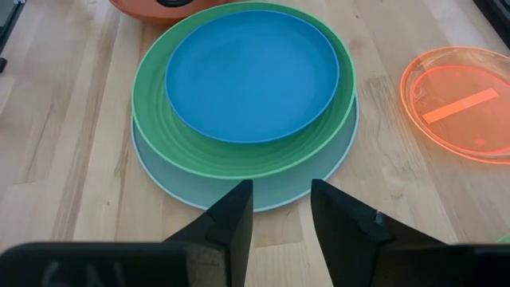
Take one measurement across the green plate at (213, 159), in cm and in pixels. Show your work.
Real size ≈ 24.4 cm
Edge pixels: (132, 90), (354, 90)
Size in the image = 354 − 132 = 222 px
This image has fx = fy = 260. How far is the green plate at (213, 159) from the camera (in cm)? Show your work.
Distance from the camera = focal length × real size / size in the image = 260 × 24.4 / 222 = 28.6 cm
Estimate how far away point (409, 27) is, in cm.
35.5
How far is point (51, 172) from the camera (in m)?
0.296
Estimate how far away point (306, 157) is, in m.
0.236
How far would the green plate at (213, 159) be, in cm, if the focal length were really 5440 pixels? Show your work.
Distance from the camera = focal length × real size / size in the image = 5440 × 24.4 / 222 = 597.9 cm
